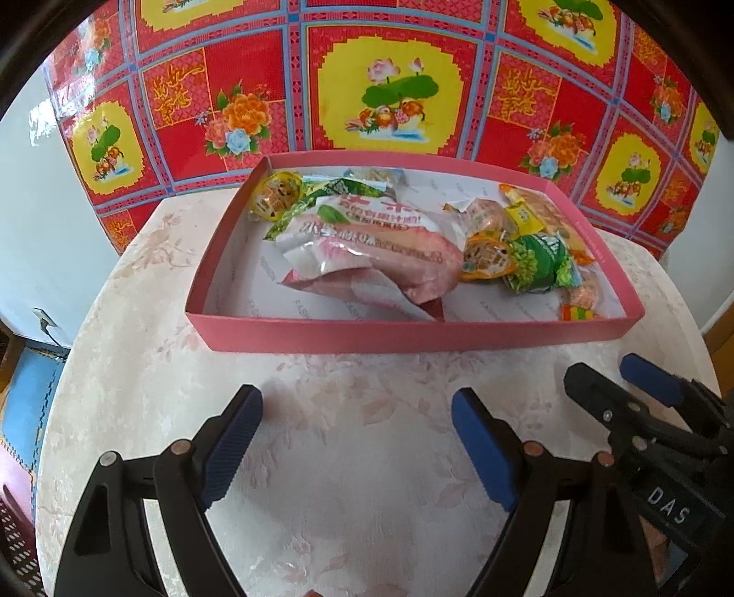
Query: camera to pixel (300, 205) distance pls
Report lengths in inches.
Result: around 6.1 in
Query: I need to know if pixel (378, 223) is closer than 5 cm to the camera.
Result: no
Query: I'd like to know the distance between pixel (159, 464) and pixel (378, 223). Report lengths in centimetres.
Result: around 12.0 cm
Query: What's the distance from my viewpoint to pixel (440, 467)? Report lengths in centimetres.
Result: around 10.3 cm
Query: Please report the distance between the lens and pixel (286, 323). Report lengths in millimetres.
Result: around 109 mm
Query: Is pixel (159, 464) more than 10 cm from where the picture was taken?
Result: no
